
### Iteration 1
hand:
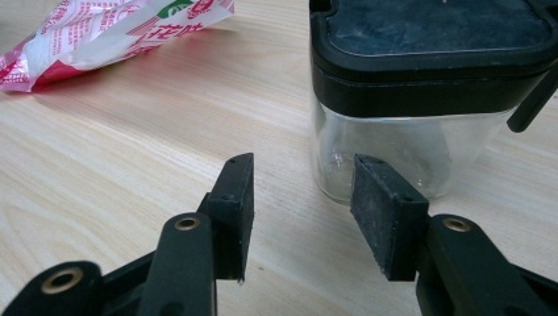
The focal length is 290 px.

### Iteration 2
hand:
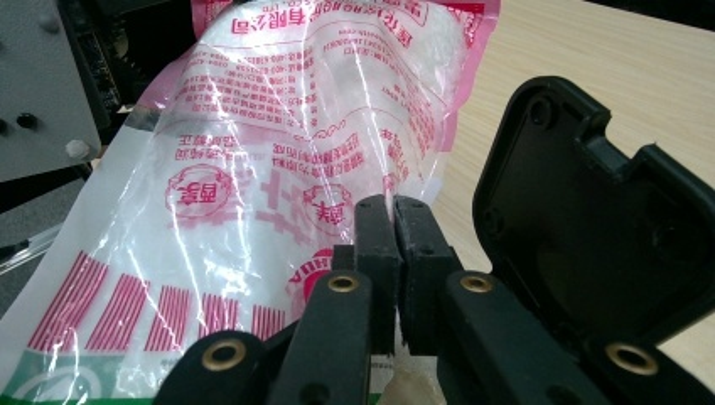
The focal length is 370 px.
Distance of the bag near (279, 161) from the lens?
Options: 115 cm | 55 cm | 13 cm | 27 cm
13 cm
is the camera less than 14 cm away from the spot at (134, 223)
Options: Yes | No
Yes
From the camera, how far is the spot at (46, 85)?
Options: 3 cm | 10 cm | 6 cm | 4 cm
10 cm
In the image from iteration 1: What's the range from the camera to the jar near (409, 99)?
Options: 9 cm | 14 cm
9 cm
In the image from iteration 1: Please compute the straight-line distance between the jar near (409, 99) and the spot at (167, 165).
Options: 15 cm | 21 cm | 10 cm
15 cm
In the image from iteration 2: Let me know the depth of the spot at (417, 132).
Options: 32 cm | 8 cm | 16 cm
16 cm
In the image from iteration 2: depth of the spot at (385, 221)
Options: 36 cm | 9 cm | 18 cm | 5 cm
9 cm
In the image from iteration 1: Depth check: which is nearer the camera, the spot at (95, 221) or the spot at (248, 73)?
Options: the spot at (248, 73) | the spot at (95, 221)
the spot at (95, 221)
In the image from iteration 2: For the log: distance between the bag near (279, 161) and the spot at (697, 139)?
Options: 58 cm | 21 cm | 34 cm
34 cm
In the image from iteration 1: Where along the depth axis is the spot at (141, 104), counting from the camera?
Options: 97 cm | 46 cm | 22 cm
22 cm
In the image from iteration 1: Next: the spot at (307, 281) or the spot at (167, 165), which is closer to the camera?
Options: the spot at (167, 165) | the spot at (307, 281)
the spot at (307, 281)
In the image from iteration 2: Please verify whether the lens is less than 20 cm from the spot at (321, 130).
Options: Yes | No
Yes
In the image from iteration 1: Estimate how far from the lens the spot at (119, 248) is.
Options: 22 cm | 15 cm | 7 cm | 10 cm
15 cm
